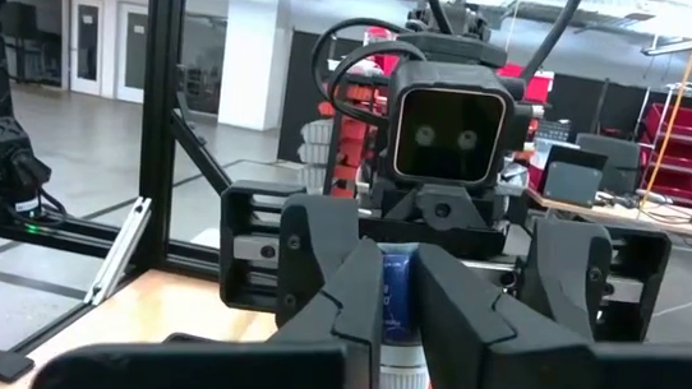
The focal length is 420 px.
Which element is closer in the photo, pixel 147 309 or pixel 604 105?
pixel 147 309

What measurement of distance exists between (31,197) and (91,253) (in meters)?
0.140

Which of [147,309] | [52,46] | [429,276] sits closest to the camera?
[429,276]

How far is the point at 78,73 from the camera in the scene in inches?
188.60

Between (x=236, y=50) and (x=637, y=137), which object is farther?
(x=236, y=50)

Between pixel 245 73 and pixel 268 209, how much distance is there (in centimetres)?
491.9

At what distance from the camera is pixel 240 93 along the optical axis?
481.2 centimetres

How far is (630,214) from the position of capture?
1846 millimetres

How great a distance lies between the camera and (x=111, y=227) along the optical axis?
66.9 cm

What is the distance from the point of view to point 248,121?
4856 millimetres

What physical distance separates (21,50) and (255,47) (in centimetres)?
267.2

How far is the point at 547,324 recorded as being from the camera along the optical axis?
0.063m

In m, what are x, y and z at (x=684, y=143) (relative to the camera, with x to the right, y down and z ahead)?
(3.139, -0.473, 3.685)

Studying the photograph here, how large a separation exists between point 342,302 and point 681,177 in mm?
4626

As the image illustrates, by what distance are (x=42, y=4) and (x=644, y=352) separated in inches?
242.01

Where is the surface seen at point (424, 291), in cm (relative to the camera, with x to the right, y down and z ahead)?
(1.8, 2.1, 9.1)

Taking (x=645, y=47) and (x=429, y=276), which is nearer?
(x=429, y=276)

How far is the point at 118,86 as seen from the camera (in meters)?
4.809

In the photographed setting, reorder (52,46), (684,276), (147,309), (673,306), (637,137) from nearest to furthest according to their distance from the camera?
(147,309) < (673,306) < (684,276) < (637,137) < (52,46)

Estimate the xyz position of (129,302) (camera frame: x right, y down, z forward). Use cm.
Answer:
(-26.8, 13.4, 51.6)

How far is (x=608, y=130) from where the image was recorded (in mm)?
4179

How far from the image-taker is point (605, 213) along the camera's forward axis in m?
1.837

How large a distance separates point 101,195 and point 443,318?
320.3 centimetres
